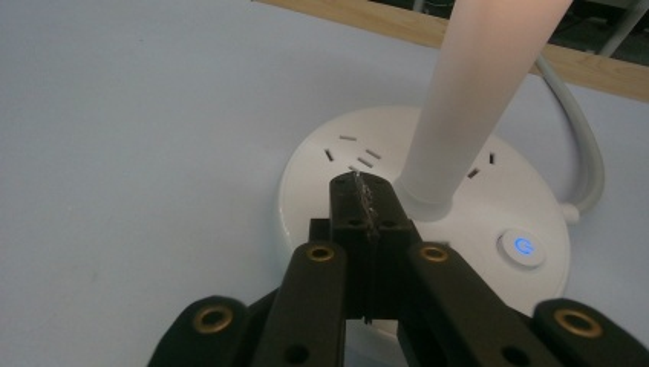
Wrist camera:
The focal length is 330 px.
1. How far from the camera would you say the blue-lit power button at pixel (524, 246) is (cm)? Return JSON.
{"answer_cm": 12.0}
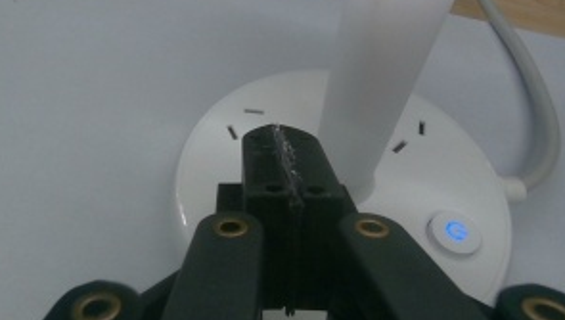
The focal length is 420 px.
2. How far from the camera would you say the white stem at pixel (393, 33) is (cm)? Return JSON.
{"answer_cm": 9.0}
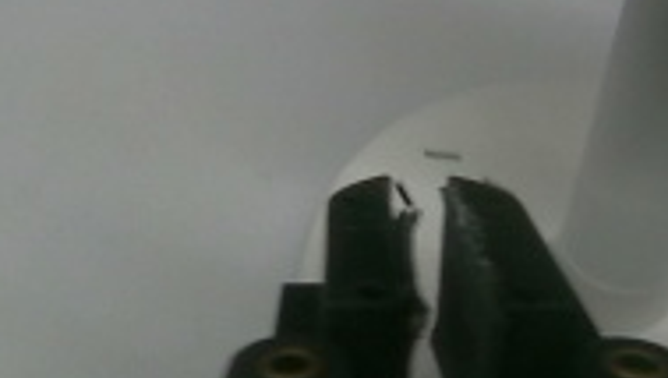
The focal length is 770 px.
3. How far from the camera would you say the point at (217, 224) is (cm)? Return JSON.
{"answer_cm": 19.1}
